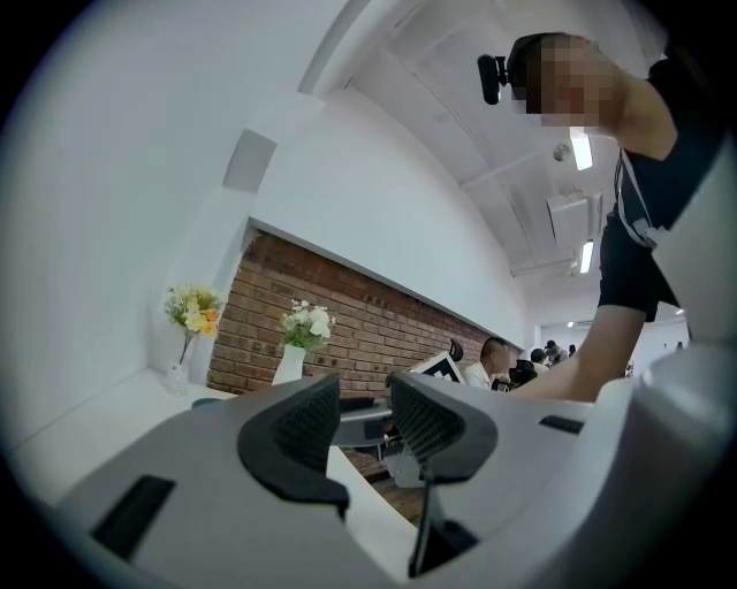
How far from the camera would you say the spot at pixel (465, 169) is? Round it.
Depth: 1.7 meters.

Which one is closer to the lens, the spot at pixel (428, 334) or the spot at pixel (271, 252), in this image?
The spot at pixel (271, 252) is nearer.

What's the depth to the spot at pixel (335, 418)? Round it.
It's 0.1 meters away.

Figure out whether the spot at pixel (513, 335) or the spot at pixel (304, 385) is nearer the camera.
The spot at pixel (304, 385), by the look of it.

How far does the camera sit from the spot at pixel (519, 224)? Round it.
Around 2.1 meters.

